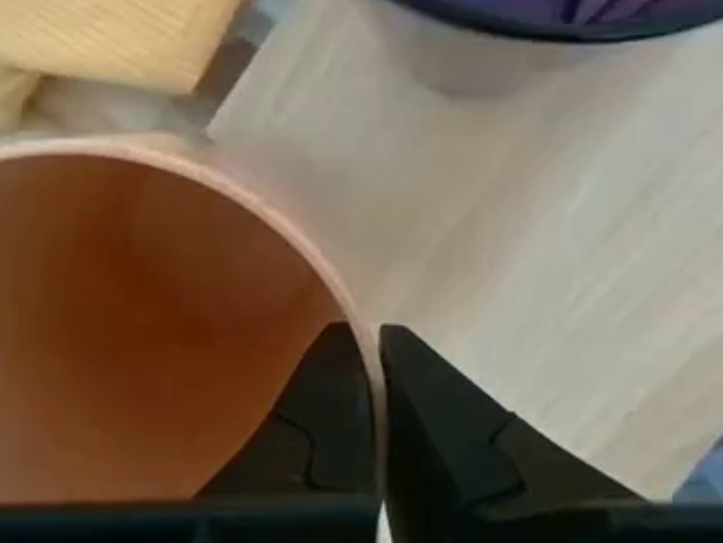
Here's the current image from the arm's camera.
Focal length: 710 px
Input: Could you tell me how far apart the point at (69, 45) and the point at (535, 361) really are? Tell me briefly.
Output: That's roughly 18.9cm.
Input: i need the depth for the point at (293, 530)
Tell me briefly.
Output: It's roughly 3.7cm from the lens.
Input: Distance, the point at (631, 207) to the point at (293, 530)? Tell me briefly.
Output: Best guess: 21.9cm.
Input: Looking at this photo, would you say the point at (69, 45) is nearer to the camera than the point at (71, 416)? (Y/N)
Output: N.
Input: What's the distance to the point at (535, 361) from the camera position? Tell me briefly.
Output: That's 24.2cm.
